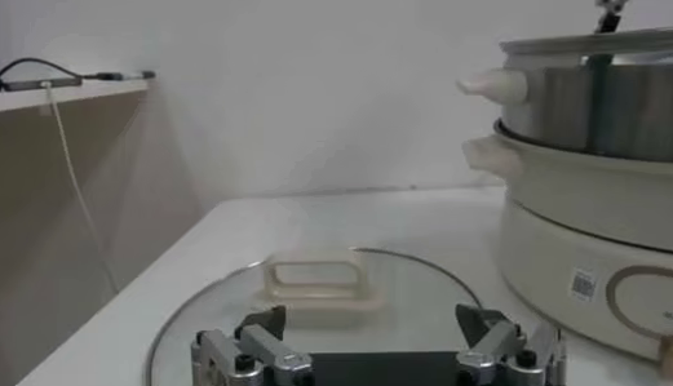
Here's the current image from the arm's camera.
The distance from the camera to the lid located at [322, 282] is 37.4 cm.
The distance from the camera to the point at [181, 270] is 50.2 cm.
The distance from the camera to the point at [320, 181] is 73.3 cm.
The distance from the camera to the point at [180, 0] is 67.7 cm.
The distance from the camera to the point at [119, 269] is 84.8 cm.
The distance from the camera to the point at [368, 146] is 70.4 cm.
